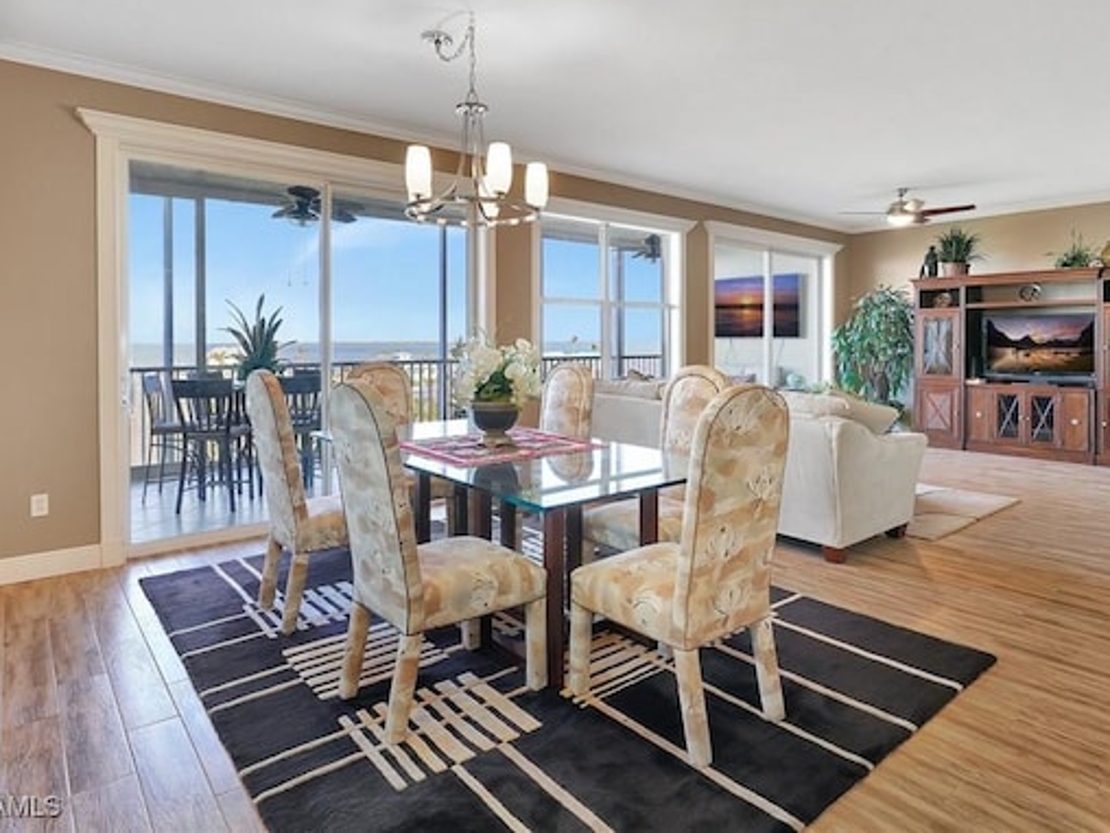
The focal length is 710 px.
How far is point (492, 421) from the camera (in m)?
3.06
